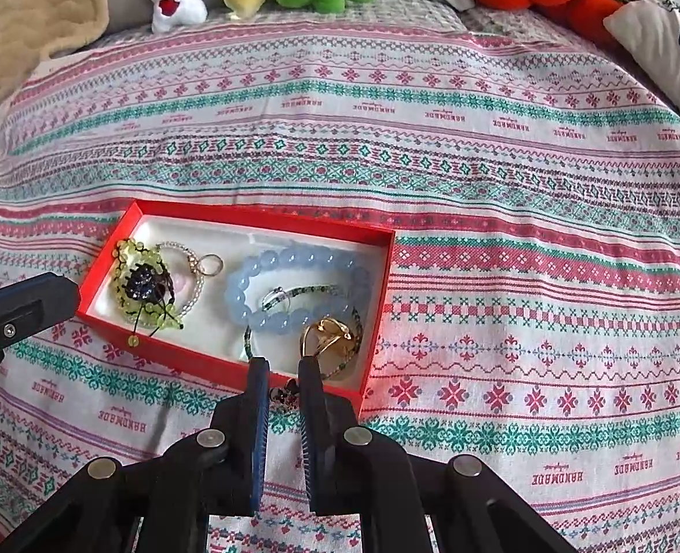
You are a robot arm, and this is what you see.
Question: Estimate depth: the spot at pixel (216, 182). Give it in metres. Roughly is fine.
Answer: 0.28m

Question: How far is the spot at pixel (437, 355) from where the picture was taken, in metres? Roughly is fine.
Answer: 0.21m

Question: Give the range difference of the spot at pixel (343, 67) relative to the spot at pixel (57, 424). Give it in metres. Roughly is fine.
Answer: 0.17m

